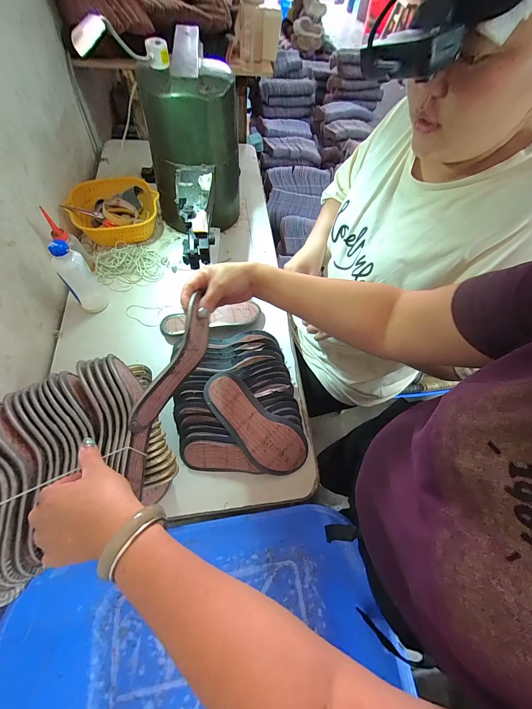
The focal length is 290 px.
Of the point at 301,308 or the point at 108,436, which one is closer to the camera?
the point at 108,436

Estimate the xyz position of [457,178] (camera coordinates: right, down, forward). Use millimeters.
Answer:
(294, -270, 438)

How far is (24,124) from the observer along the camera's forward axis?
2.040ft

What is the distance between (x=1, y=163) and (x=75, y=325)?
31.8 centimetres

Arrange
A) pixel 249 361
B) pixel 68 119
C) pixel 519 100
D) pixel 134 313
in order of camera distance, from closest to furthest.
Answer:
pixel 519 100 → pixel 249 361 → pixel 134 313 → pixel 68 119

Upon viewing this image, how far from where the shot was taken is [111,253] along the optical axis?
72.5 cm

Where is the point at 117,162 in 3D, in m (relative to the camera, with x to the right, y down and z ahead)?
(-0.478, -0.621, 0.920)

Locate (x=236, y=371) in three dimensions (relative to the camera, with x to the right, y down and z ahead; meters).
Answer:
(-0.058, 0.033, 0.563)

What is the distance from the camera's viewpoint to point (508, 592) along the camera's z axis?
0.16 m

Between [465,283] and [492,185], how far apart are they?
0.752 ft

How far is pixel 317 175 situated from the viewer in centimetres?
174.3

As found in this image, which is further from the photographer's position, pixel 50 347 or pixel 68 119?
pixel 68 119

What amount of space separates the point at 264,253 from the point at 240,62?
26.10 inches

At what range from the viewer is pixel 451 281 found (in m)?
0.44

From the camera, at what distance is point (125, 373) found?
421 mm

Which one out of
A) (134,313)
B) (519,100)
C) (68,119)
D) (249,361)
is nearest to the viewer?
(519,100)

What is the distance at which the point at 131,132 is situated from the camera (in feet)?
3.50

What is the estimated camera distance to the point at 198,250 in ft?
1.91

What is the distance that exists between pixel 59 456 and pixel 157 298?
42.3 cm

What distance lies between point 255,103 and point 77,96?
1.43 m

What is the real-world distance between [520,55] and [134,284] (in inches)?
29.09

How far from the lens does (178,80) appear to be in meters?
0.55

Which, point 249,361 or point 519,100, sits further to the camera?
point 249,361
